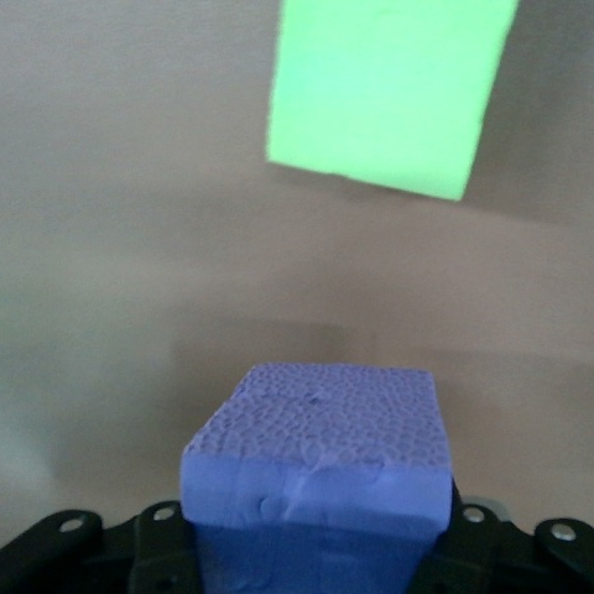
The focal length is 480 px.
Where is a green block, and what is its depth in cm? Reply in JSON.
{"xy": [390, 89], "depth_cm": 12.7}
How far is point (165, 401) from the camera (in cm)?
26.2
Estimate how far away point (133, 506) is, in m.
0.30
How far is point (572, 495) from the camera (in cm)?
23.7
